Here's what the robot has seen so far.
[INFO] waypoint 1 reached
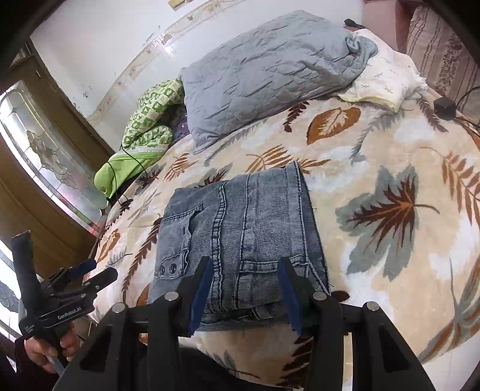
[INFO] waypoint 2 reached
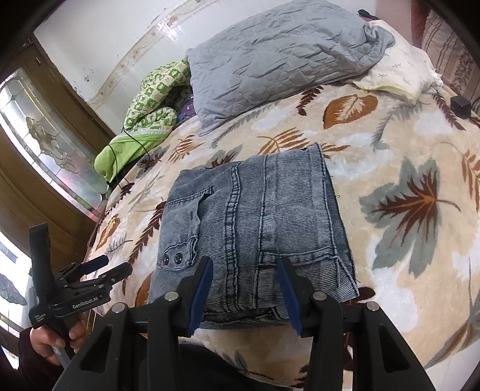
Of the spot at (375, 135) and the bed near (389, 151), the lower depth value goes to the bed near (389, 151).
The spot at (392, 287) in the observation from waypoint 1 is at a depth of 128 mm.
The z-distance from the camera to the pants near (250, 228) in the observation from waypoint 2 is 181 mm.
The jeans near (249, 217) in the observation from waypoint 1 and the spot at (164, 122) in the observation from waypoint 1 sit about 760 mm from each other.
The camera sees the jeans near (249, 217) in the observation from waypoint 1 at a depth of 219 mm.
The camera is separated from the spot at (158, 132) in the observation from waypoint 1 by 679 mm.
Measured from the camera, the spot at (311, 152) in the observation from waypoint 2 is 194 mm away.
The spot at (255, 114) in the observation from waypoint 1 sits 487 mm from the camera.
